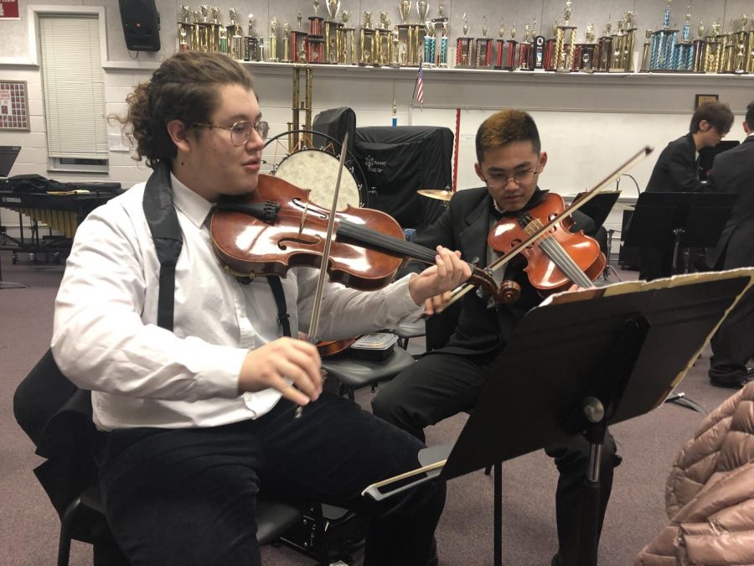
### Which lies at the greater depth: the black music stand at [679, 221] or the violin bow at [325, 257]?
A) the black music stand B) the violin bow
A

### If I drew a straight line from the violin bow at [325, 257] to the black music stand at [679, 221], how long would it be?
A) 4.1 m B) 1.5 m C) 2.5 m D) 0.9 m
C

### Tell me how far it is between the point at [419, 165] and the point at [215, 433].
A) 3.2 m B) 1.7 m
A

